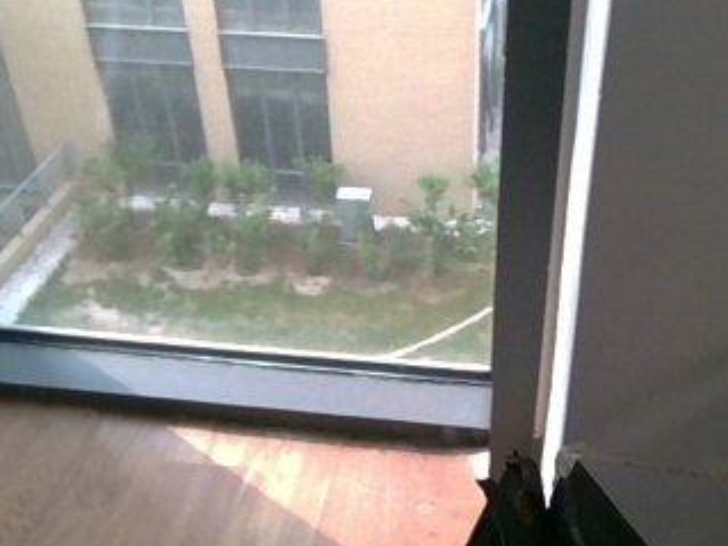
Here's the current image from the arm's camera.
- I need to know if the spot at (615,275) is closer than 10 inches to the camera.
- no
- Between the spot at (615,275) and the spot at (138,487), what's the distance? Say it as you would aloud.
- twenty-nine inches
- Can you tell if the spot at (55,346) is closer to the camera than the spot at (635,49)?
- no
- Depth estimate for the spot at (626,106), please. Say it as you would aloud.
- eighteen inches
